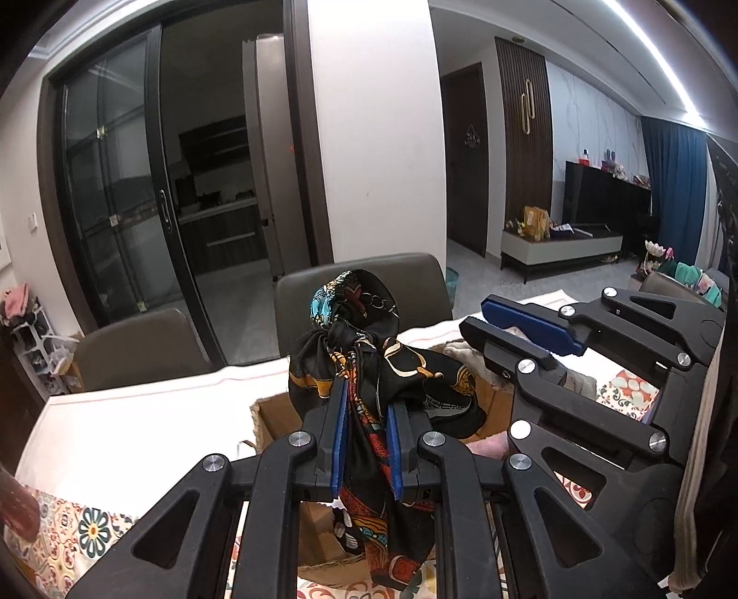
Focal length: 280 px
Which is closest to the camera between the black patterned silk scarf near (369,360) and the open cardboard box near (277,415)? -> The black patterned silk scarf
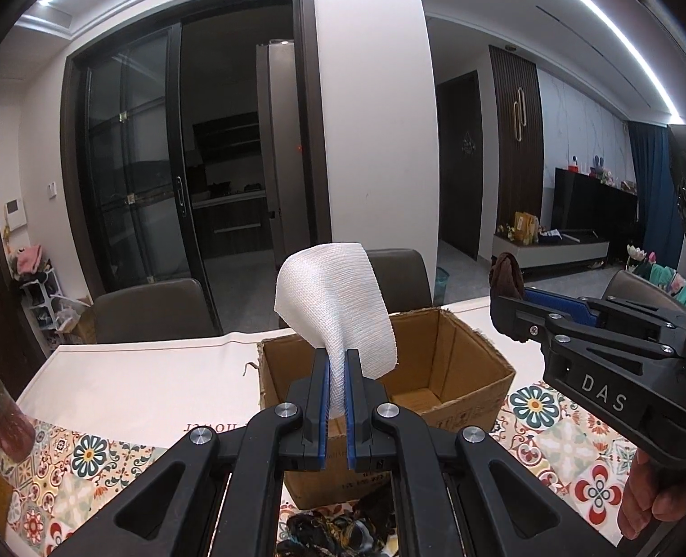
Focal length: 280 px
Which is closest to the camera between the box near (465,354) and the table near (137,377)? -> The box
